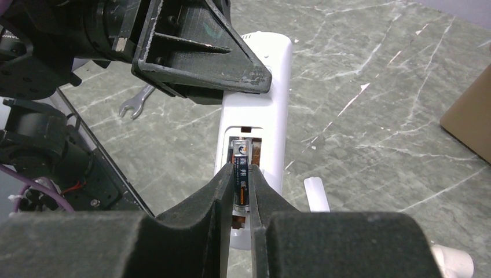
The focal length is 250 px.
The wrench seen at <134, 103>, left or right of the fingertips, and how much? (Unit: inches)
It's 8.8 inches left.
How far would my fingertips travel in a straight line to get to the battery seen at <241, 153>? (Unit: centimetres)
Around 1.0 centimetres to the battery seen at <241, 153>.
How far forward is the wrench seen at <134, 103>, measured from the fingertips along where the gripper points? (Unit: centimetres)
The wrench seen at <134, 103> is 28.6 centimetres ahead.
